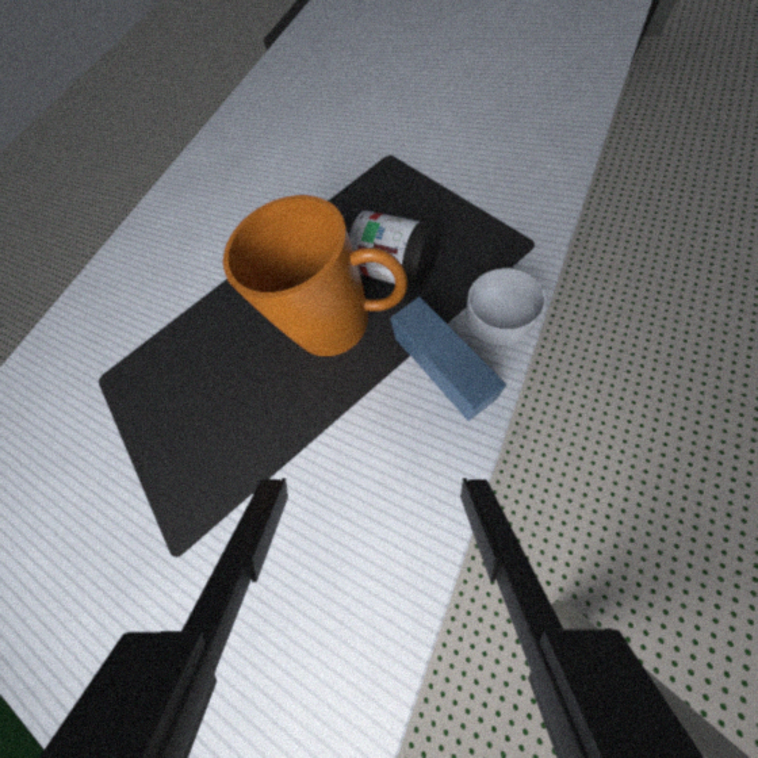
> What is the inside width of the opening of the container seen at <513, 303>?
60 mm
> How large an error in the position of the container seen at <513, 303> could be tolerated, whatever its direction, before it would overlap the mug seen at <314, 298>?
56 mm
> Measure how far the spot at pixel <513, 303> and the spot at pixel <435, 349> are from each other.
104 mm
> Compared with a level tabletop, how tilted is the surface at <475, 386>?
0°
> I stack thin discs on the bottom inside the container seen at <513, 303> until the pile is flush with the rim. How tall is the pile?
24 mm
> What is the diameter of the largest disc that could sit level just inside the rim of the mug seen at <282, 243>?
84 mm
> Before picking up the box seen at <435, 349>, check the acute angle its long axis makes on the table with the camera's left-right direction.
54°
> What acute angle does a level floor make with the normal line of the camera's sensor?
67°
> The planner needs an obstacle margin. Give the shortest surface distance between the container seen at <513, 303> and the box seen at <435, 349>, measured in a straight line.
28 mm
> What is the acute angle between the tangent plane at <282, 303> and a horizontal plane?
90°
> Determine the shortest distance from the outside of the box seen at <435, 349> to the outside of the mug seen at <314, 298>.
9 mm
